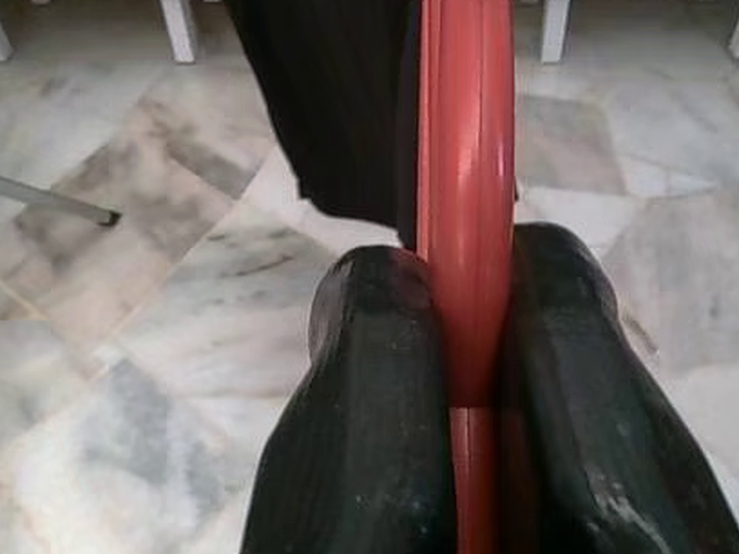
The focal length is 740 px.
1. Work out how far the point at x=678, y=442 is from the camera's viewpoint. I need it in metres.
0.063
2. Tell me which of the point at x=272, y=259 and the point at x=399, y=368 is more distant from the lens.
point at x=272, y=259
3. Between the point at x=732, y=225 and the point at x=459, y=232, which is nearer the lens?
point at x=459, y=232
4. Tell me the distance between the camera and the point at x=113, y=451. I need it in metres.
0.890
